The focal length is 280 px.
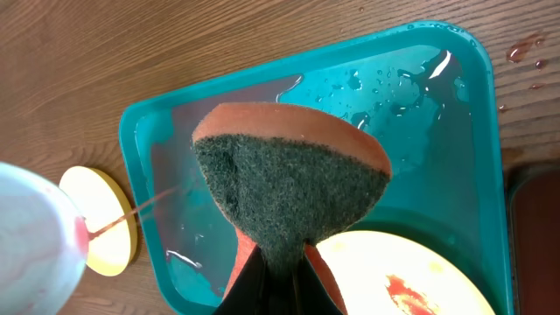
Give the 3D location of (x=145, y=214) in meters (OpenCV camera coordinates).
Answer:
(-0.189, 0.084, 0.405)

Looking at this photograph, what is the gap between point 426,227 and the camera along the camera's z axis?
9.60 inches

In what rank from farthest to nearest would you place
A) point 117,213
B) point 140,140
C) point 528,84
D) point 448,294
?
point 117,213 → point 140,140 → point 448,294 → point 528,84

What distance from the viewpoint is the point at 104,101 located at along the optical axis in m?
0.41

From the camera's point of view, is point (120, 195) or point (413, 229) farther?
point (120, 195)

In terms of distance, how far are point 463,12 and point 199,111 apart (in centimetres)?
26.5

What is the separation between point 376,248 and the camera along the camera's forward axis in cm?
25.9

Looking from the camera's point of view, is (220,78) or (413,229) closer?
(413,229)

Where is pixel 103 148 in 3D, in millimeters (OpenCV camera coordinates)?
(-269, -12, 436)

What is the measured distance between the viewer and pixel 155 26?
0.34 meters

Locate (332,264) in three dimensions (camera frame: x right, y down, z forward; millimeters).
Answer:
(56, 109, 284)

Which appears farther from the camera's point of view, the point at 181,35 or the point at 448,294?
the point at 181,35

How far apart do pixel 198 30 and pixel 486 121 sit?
0.29 m

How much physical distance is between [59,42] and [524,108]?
58.1 cm

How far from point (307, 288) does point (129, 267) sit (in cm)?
49.7

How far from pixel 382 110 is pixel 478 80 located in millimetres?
69

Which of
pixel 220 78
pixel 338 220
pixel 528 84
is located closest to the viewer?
pixel 338 220

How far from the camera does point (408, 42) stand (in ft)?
0.73

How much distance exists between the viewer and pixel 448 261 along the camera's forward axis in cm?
23.2

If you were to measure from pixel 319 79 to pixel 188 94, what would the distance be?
0.510ft

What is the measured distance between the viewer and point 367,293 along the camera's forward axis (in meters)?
0.27

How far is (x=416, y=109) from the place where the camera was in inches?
9.05

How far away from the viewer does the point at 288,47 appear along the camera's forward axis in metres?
0.27
